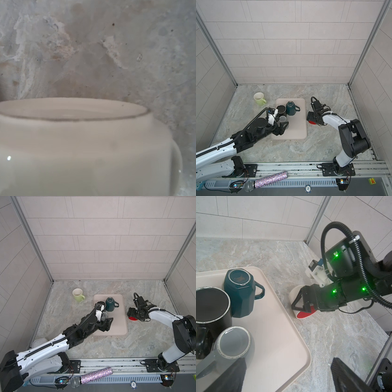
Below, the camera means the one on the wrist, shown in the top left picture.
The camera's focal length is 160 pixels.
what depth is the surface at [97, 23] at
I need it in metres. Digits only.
0.118
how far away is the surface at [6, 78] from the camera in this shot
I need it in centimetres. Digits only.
12.3
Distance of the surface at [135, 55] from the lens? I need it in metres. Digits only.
0.119
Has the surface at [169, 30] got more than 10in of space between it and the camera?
No
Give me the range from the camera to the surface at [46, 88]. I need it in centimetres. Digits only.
12.3
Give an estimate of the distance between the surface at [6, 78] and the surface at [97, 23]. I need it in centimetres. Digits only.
8.5
